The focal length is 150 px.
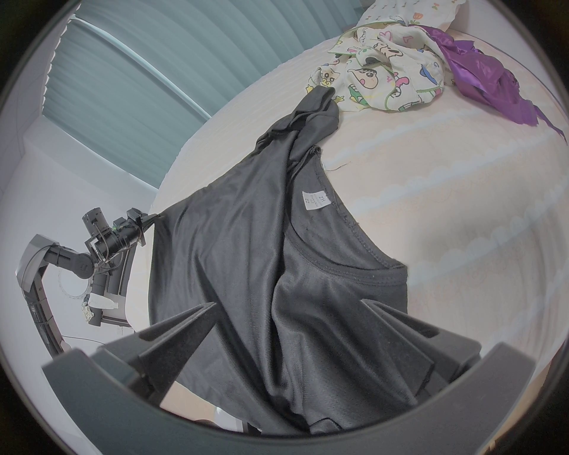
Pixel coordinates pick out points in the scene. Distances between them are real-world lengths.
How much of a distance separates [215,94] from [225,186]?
1.465m

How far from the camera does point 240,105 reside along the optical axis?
1.990 ft

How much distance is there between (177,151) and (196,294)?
2.063 metres

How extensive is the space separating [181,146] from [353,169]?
6.807 feet

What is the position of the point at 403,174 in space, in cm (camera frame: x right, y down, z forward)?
(12.1, -5.4, 12.6)

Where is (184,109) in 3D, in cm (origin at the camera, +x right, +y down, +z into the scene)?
(-98.1, -116.3, 110.2)

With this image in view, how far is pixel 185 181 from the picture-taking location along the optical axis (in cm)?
53.5

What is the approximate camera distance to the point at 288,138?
218mm

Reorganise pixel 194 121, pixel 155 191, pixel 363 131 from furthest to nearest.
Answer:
1. pixel 155 191
2. pixel 194 121
3. pixel 363 131

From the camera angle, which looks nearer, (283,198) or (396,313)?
(396,313)

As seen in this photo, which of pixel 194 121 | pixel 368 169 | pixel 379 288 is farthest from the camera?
pixel 194 121

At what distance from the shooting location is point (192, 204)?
1.159 feet

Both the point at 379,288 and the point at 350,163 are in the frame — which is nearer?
the point at 379,288

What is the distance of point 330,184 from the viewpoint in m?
0.167

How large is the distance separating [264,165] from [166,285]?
0.356m

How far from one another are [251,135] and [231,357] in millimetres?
432

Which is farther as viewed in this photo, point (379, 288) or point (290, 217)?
point (290, 217)

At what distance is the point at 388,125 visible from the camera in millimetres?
152

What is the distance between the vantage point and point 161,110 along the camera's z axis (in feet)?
3.421

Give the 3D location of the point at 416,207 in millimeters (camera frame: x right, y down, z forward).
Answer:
(119, -19, 111)

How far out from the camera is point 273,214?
0.185m

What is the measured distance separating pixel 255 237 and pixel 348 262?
115mm

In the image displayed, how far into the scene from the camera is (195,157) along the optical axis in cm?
61.9
